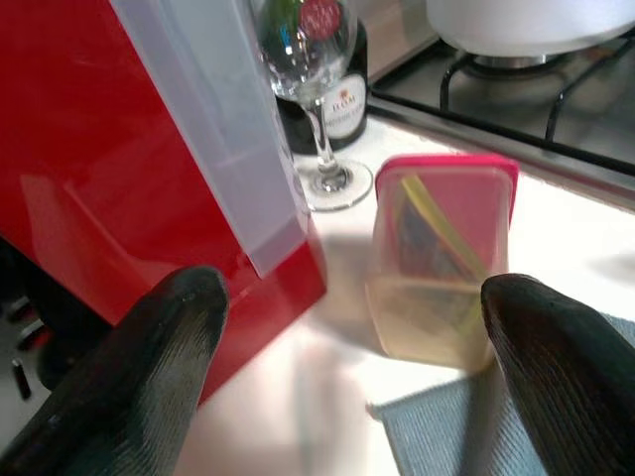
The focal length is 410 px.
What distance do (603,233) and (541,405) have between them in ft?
0.777

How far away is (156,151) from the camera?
0.458 ft

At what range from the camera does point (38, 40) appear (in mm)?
104

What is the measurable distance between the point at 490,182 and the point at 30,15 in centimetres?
17.7

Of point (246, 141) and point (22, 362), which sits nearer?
point (246, 141)

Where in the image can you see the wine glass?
(313, 89)

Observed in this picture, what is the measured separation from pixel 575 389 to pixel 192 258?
5.79 inches

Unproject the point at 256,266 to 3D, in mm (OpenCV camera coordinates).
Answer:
(-33, 14, 205)

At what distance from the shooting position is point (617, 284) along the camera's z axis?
0.234 metres

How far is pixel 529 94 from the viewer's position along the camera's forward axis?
35.7 cm

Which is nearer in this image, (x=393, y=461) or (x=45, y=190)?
(x=45, y=190)

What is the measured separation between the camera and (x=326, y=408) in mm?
224

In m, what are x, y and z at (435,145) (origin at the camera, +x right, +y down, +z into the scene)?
(0.101, -0.084, 0.357)

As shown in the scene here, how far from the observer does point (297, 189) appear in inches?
8.52

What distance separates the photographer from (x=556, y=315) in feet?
0.235

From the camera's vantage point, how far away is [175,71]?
0.435ft

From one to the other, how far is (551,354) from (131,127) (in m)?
0.131

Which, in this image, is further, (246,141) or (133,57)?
(246,141)

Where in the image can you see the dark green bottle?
(356,67)
